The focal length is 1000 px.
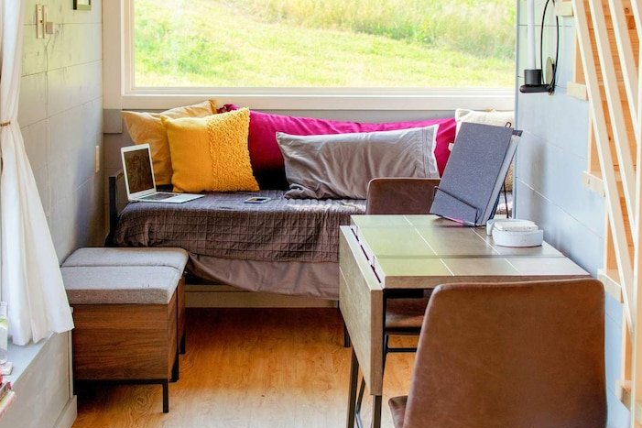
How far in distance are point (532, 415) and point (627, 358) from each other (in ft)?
0.80

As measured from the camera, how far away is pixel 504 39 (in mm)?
5326

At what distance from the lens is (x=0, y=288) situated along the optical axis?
121 inches

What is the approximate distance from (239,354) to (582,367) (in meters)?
2.34

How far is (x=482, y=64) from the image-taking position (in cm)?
534

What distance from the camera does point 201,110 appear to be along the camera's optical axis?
16.4 ft

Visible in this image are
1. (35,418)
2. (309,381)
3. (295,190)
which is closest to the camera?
(35,418)

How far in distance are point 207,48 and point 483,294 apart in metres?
3.44

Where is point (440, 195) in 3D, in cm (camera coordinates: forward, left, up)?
(322, -39, 6)

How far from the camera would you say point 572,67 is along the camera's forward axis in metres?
2.68

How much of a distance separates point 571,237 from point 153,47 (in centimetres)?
304

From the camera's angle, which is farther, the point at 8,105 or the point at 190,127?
the point at 190,127

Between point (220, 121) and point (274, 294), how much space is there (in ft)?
2.91

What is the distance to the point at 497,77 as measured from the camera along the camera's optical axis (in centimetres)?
533

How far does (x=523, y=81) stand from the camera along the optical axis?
3.23 metres

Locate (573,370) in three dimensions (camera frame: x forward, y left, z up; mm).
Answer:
(2164, -548, -340)

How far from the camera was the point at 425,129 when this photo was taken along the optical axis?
4.84 m

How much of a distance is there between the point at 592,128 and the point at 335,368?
191 centimetres

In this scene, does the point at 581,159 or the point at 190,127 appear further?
the point at 190,127

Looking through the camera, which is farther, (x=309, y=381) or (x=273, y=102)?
(x=273, y=102)

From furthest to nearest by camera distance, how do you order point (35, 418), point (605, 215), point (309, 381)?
point (309, 381), point (35, 418), point (605, 215)

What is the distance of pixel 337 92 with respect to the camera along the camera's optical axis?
5281 mm

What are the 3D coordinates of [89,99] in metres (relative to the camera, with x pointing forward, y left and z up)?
(4.65, 1.08, 0.53)
